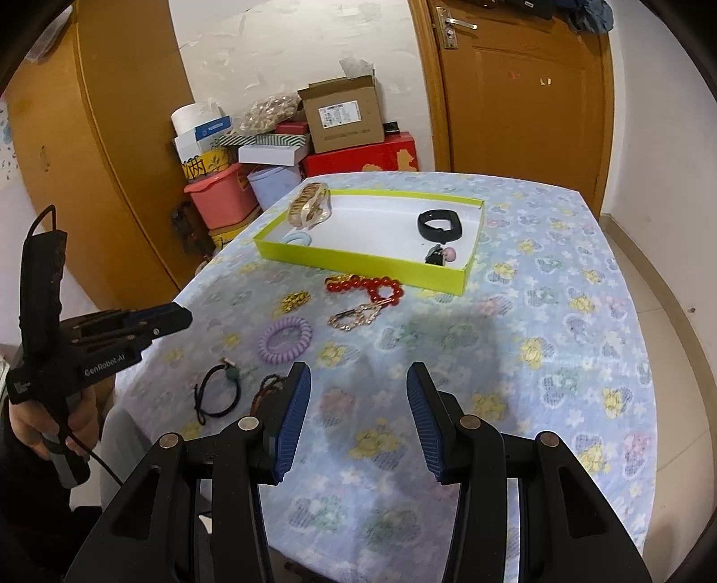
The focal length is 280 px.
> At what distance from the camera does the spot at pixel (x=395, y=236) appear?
34.5 cm
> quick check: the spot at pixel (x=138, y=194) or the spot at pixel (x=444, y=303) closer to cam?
the spot at pixel (x=444, y=303)
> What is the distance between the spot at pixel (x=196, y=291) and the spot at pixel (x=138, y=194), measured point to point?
65.0 cm
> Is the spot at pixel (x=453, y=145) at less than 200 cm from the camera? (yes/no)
yes
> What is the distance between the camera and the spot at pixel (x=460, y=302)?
24.9 cm
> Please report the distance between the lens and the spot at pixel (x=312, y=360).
23.6 cm
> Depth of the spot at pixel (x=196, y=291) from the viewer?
35.8 cm
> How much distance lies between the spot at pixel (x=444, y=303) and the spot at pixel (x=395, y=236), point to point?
13.1 cm
